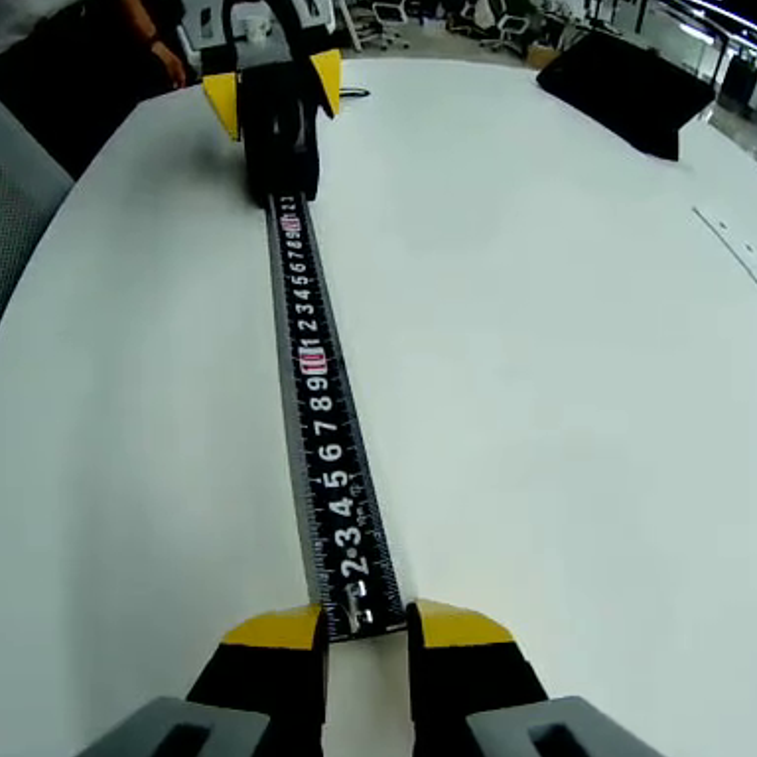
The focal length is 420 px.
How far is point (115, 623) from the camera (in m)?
0.12
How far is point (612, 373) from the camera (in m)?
0.17
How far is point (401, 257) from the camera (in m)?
0.21
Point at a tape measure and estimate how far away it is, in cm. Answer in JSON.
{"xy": [353, 586], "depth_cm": 12.1}
